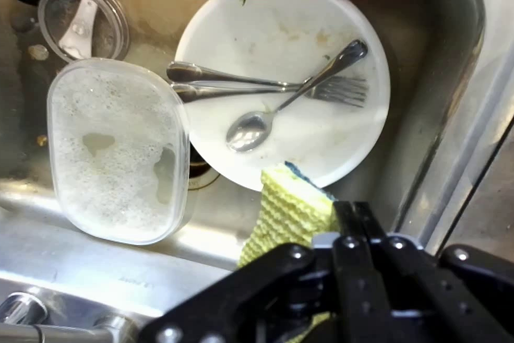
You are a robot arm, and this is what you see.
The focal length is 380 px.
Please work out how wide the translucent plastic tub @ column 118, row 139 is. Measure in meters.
Edge to edge, the translucent plastic tub @ column 118, row 139 spans 0.156 meters.

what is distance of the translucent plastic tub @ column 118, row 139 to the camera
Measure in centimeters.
The depth of the translucent plastic tub @ column 118, row 139 is 40.5 centimeters.

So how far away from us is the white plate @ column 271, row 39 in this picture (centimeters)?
In camera coordinates, the white plate @ column 271, row 39 has a depth of 37.8 centimeters.

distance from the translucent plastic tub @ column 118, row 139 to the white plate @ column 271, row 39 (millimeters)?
Straight-line distance, the translucent plastic tub @ column 118, row 139 to the white plate @ column 271, row 39: 190 millimeters.

